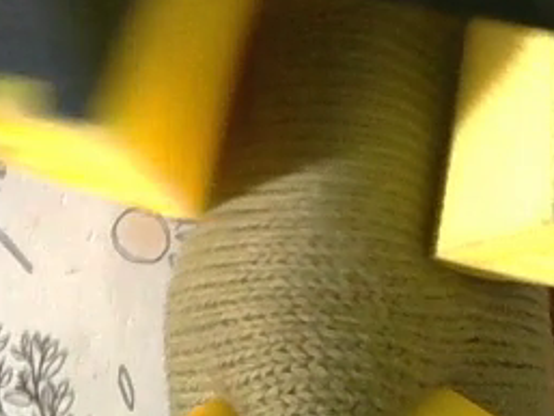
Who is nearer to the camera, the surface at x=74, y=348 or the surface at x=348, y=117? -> the surface at x=348, y=117
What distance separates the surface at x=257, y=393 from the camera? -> approximately 85 mm
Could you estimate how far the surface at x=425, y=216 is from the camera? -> approximately 91 mm
